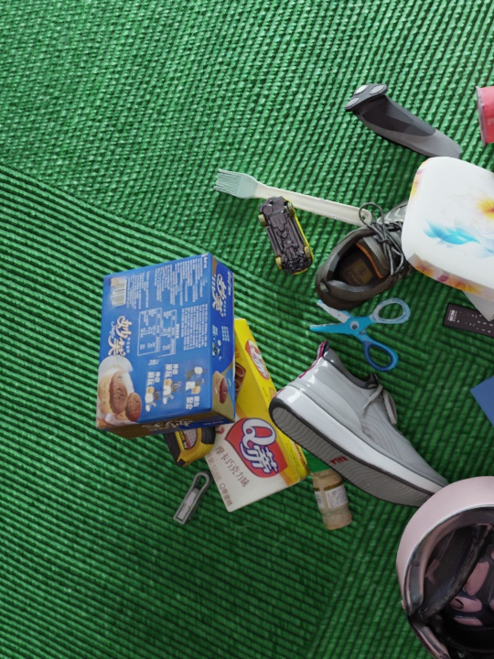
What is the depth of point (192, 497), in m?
1.113
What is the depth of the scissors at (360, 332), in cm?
109.9
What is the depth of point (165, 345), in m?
1.006
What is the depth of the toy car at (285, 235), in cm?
110.0
